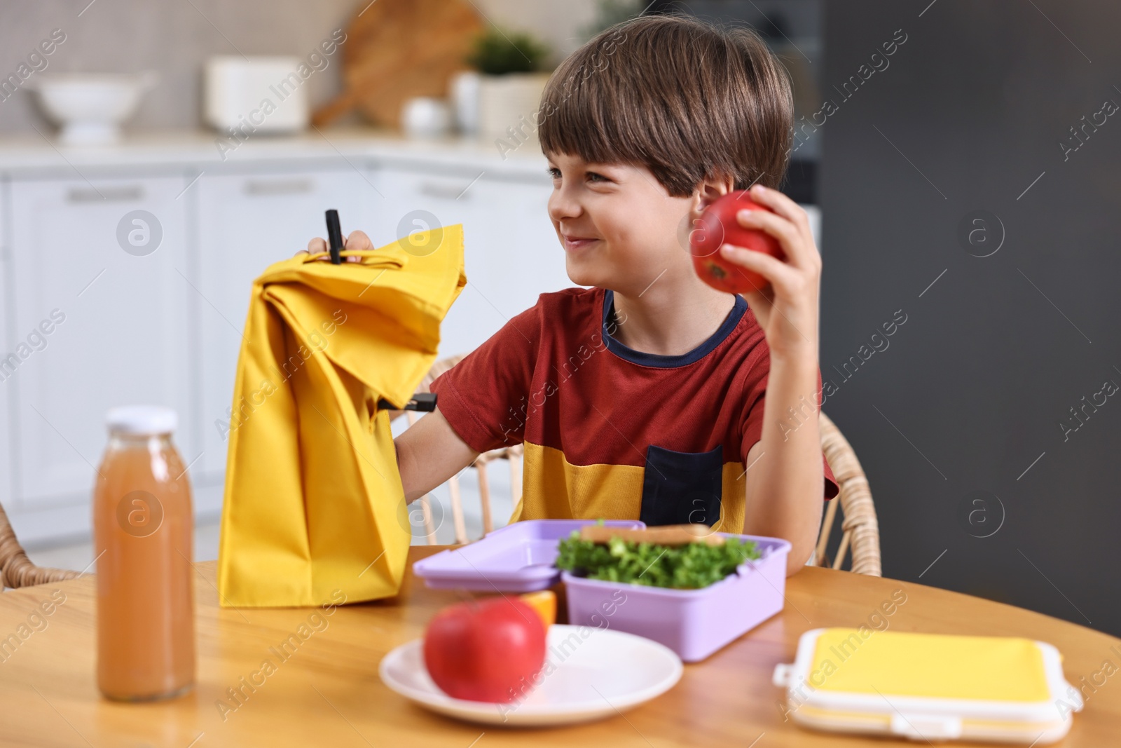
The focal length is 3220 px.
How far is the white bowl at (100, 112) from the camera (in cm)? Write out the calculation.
Edge pixels: (27, 86), (156, 82)
True size ≈ 23.4 cm
Apparent size = √((156 − 27)² + (86 − 82)²) = 129 px
Distance from the camera = focal length × true size / apparent size = 3220 × 23.4 / 129 = 584.1 cm
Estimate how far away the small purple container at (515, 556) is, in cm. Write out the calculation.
Edge pixels: (414, 572), (595, 521)
True size ≈ 12.6 cm
Apparent size = √((595 − 414)² + (572 − 521)²) = 188 px
Distance from the camera = focal length × true size / apparent size = 3220 × 12.6 / 188 = 215.8 cm
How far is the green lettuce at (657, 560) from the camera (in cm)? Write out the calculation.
Edge pixels: (558, 550), (760, 556)
True size ≈ 13.0 cm
Apparent size = √((760 − 558)² + (556 − 550)²) = 202 px
Distance from the camera = focal length × true size / apparent size = 3220 × 13.0 / 202 = 207.2 cm
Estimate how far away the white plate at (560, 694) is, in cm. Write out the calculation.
Edge pixels: (382, 682), (683, 665)
True size ≈ 18.5 cm
Apparent size = √((683 − 382)² + (682 − 665)²) = 301 px
Distance from the camera = focal length × true size / apparent size = 3220 × 18.5 / 301 = 197.9 cm
